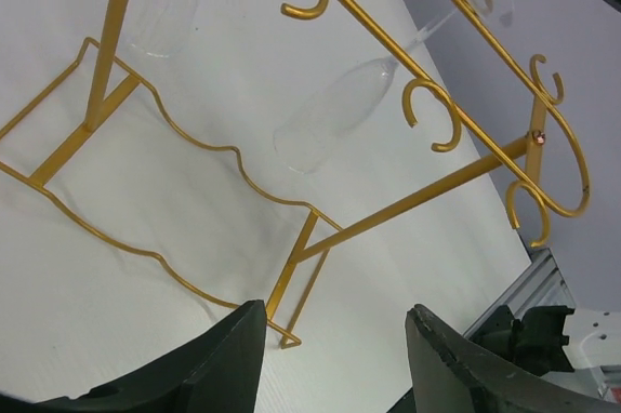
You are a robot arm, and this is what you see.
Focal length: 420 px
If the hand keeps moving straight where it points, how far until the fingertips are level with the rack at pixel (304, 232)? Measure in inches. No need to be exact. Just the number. 10
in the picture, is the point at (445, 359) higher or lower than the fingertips Lower.
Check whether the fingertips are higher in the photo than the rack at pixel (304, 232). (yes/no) No.
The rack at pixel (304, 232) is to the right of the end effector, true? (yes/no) No.
